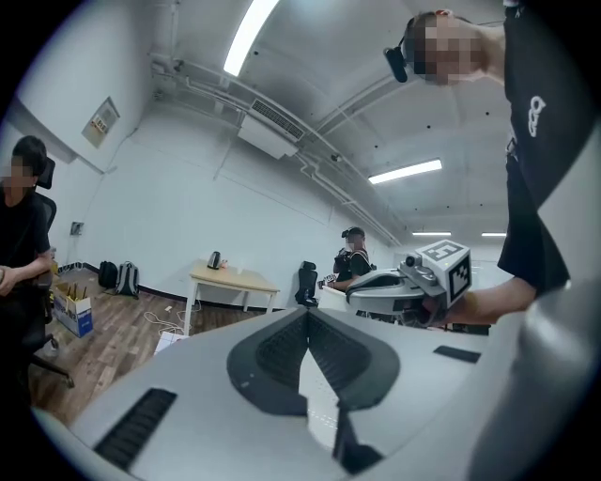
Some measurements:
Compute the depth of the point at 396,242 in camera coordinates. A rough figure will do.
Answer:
483 cm
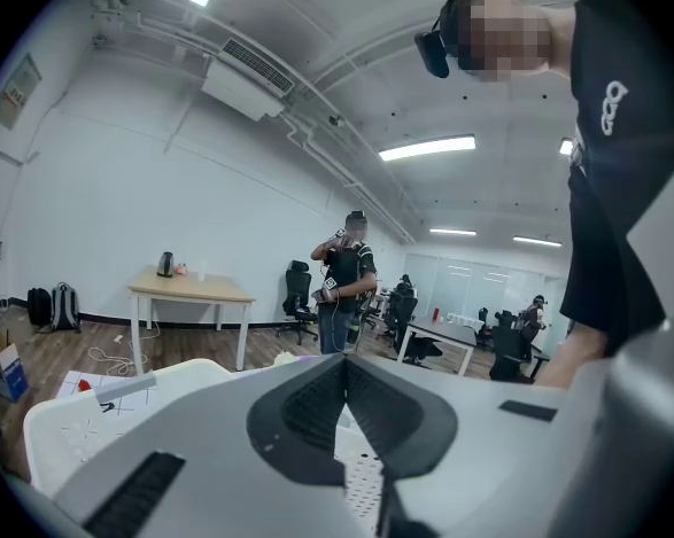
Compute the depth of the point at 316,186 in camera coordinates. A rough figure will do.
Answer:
292 cm
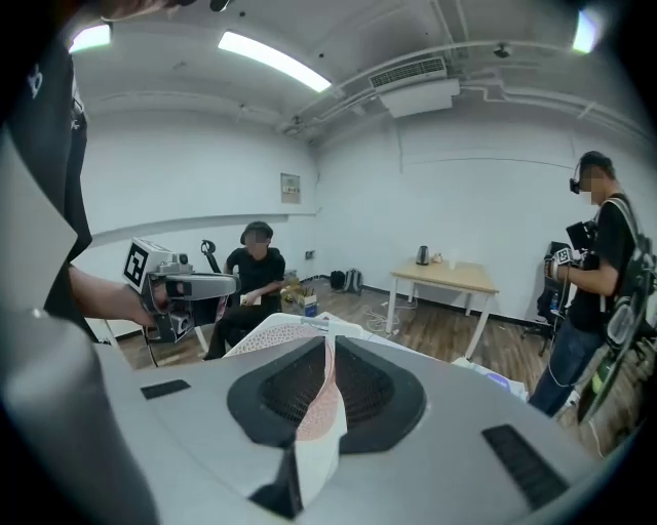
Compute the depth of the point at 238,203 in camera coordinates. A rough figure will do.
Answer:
212 cm
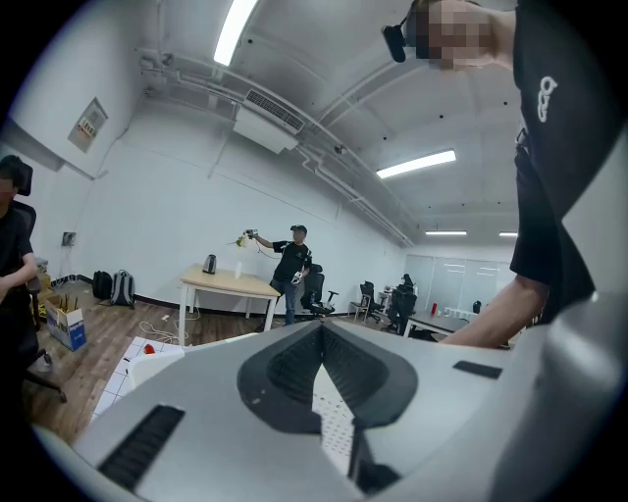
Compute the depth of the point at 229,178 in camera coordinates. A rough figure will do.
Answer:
200 cm
